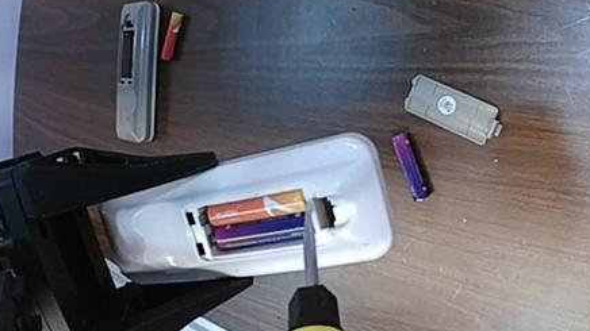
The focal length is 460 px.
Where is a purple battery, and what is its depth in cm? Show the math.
Pixel: (402, 142)
Edge pixels: (397, 133), (423, 199)
Apparent size = √((423 − 397)² + (199 − 133)²) = 71 px
Physical size ≈ 4.4 cm
Distance = focal length × physical size ÷ apparent size = 460 × 4.4 ÷ 71 = 28.5 cm
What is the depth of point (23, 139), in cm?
59.3
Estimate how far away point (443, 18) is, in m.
0.273
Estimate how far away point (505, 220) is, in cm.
25.5
